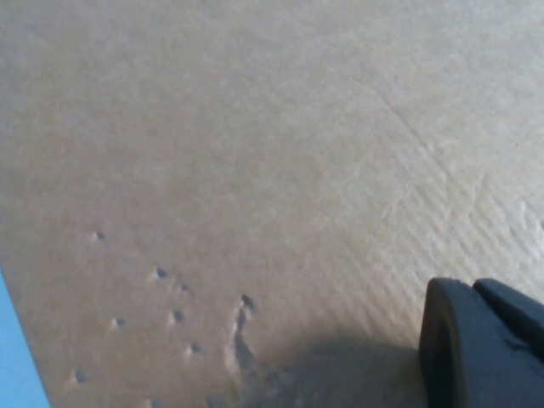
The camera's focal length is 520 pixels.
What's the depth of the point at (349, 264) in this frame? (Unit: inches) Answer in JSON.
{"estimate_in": 5.1}
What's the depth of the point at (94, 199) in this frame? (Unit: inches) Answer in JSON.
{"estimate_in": 5.0}
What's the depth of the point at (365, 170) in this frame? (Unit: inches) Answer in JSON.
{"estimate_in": 5.8}
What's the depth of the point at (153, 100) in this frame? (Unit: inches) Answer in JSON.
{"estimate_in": 5.8}
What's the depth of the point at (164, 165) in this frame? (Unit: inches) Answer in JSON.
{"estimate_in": 5.3}
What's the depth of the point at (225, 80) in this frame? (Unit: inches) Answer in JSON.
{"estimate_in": 6.1}
